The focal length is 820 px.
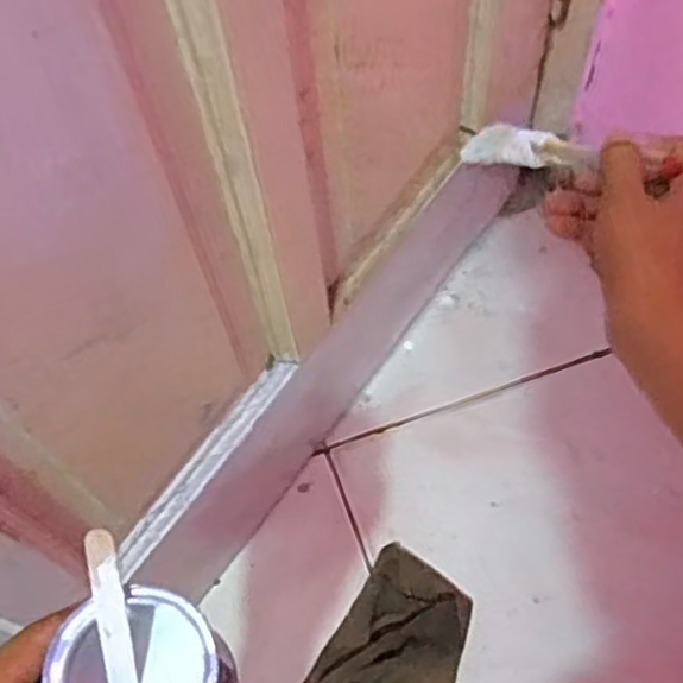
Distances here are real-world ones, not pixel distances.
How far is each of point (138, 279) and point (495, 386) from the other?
0.42 metres

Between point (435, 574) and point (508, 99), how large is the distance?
36.4cm

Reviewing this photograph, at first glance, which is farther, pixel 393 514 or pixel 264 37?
pixel 393 514

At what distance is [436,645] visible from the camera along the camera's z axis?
0.59 metres

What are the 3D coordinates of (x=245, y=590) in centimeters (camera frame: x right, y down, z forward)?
(-7.6, 19.9, 63.7)

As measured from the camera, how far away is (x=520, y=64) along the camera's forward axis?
632mm

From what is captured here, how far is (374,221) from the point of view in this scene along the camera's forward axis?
57.0 cm

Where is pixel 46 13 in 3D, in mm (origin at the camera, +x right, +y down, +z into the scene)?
(-86, -94, 271)

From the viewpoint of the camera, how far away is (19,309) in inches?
12.37

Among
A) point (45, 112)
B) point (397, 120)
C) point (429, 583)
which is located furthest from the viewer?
point (429, 583)

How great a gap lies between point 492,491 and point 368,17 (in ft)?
1.20

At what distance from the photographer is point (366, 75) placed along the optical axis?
17.75 inches

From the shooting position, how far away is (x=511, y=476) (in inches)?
25.67

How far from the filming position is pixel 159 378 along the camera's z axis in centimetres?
42.2

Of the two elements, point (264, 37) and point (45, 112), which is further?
point (264, 37)

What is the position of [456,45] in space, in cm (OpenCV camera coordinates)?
(7.3, -17.8, 54.3)

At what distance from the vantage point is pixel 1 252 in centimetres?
29.5

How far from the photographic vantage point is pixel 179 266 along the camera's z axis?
39.0 centimetres

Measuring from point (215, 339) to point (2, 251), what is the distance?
0.17m

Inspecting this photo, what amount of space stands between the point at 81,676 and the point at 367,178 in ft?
1.11

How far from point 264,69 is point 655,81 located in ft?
1.18

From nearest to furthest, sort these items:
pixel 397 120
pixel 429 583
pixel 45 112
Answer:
pixel 45 112 → pixel 397 120 → pixel 429 583

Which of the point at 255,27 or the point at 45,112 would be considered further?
the point at 255,27
